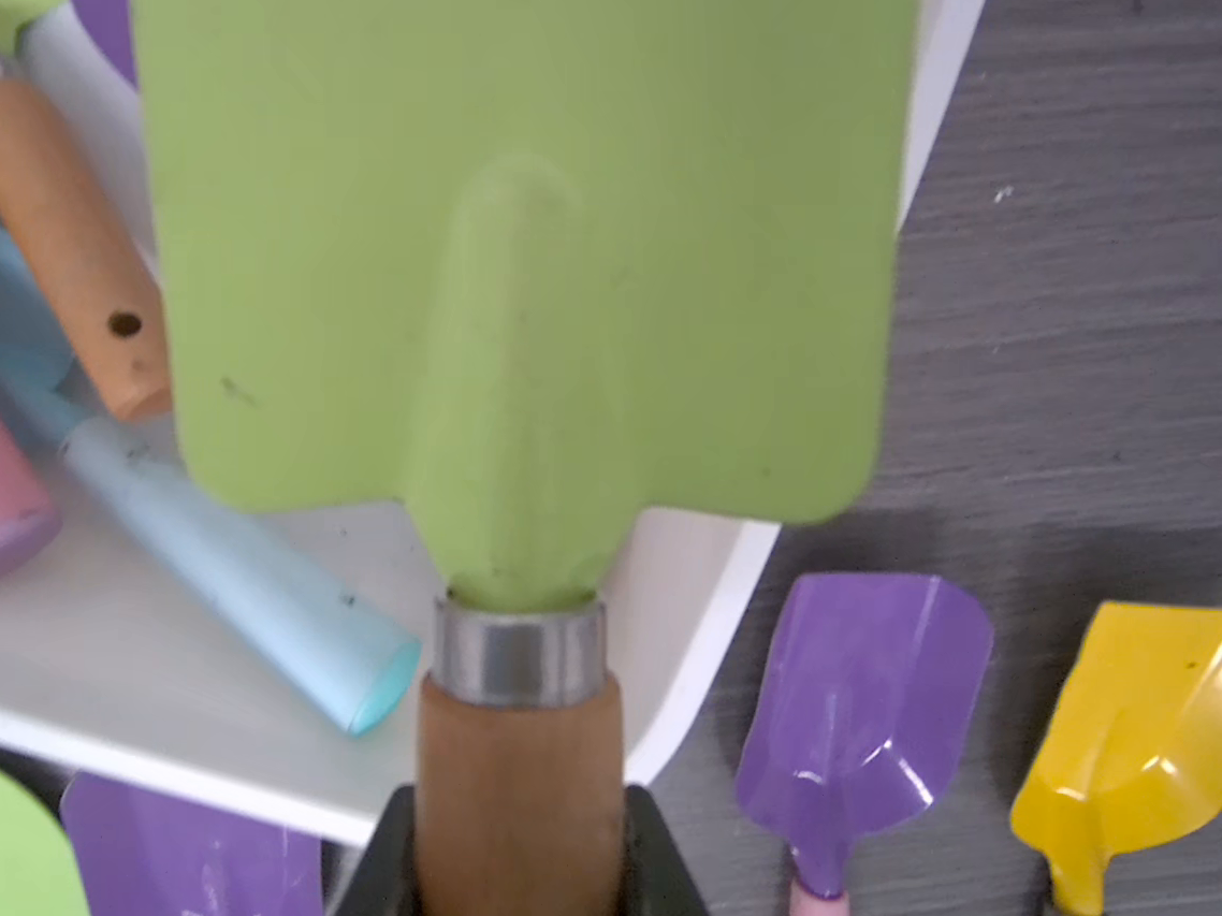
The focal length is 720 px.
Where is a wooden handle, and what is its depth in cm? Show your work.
Position in the image: (518, 775)
Edges: (416, 862), (622, 862)
Apparent size = 622 − 416 = 206 px
Physical size ≈ 2.2 cm
Distance = focal length × physical size / apparent size = 720 × 2.2 / 206 = 7.7 cm
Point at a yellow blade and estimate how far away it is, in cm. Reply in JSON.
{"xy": [1183, 678], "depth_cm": 22.0}
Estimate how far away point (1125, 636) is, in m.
0.213
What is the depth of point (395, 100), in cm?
6.8
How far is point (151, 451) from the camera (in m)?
0.183
